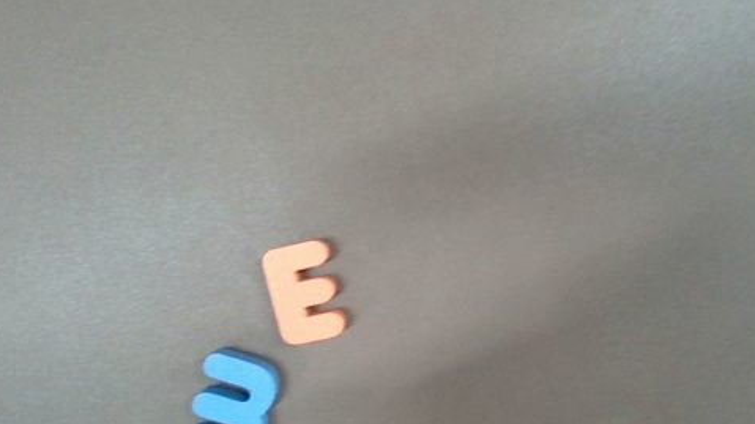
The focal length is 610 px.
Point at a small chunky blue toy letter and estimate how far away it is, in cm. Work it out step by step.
Pixel: (235, 409)
Endpoints: (195, 398), (265, 418)
Span in the image = sqrt((265 - 195)^2 + (418 - 398)^2) = 73 px
Physical span ≈ 2.3 cm
Distance = focal length * physical span / span in the image = 610 * 2.3 / 73 = 19.2 cm
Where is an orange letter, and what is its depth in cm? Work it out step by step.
Pixel: (295, 292)
Endpoints: (293, 245), (315, 340)
Span in the image = sqrt((315 - 293)^2 + (340 - 245)^2) = 98 px
Physical span ≈ 3.1 cm
Distance = focal length * physical span / span in the image = 610 * 3.1 / 98 = 19.3 cm
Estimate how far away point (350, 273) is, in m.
0.20
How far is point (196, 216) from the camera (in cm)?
19.6
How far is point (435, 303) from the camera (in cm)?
20.6
